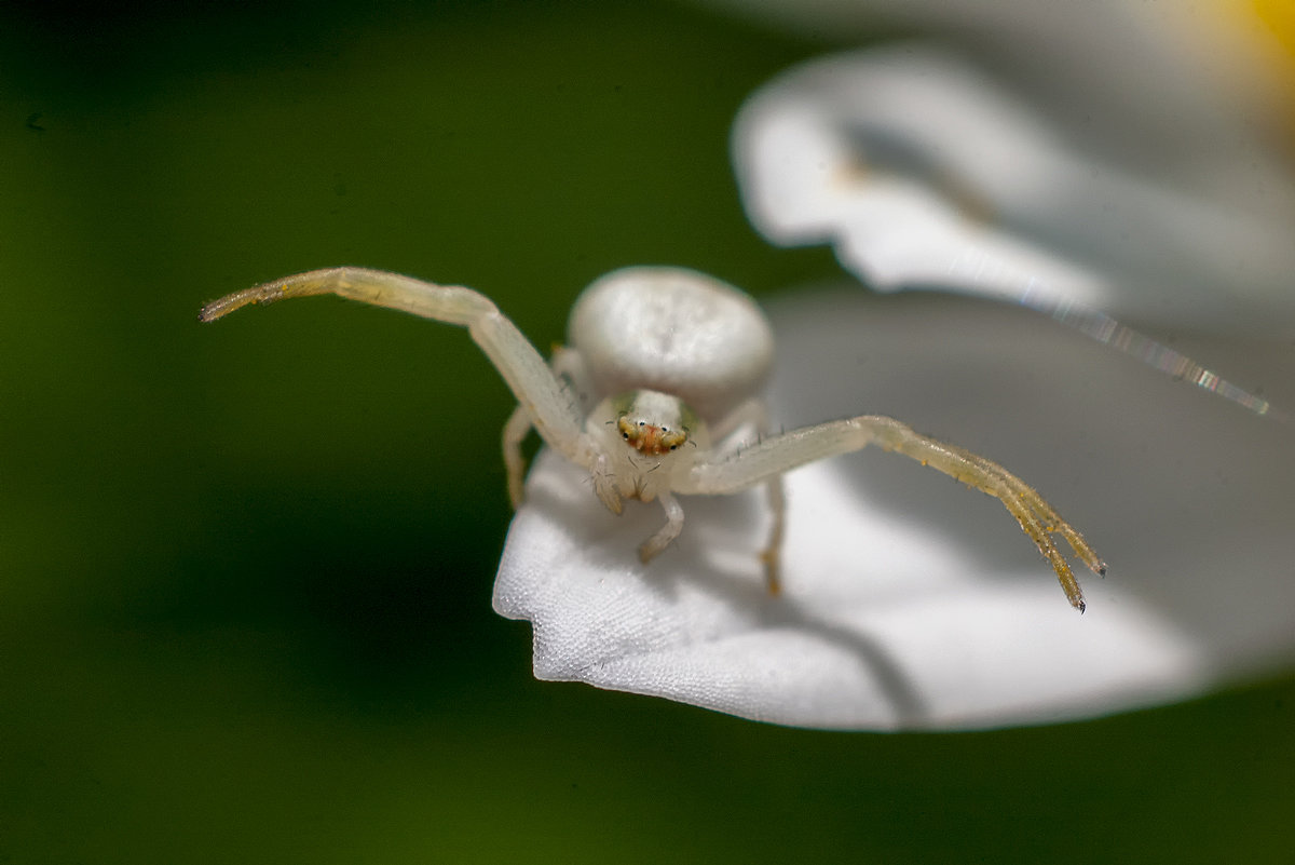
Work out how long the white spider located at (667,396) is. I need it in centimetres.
2.0 cm
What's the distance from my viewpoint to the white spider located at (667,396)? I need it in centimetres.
4.4 cm
